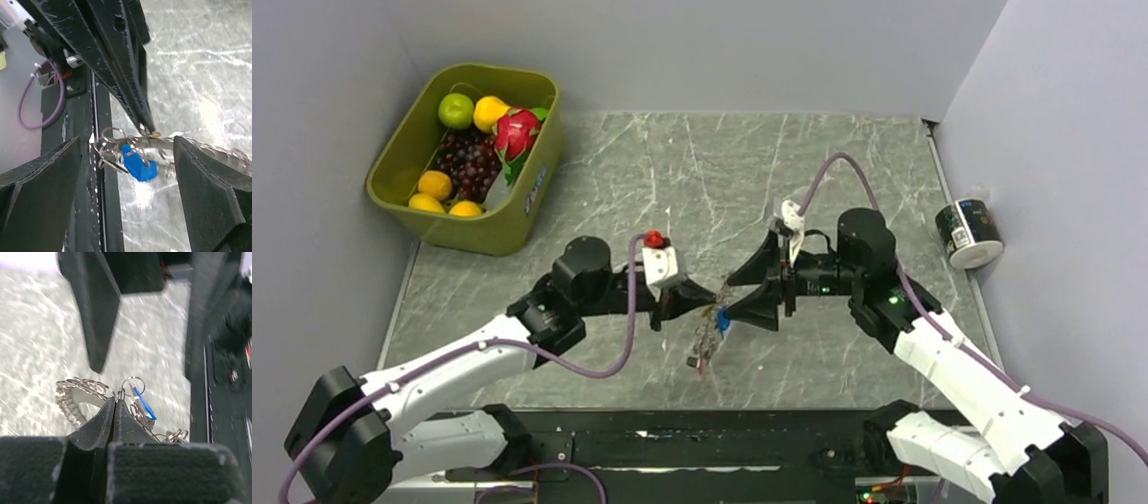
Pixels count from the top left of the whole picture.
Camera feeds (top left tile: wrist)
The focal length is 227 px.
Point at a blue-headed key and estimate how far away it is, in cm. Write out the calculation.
Location: (137, 167)
Opposite edges: (123, 156), (155, 177)
Size in the image = sqrt((155 - 123)^2 + (177 - 156)^2) = 38 px
Physical size: about 3.0 cm
Depth = focal length * physical size / size in the image = 227 * 3.0 / 38 = 17.9 cm
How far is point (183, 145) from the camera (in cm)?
12.3
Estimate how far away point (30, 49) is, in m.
0.632
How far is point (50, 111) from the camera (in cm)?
49.8
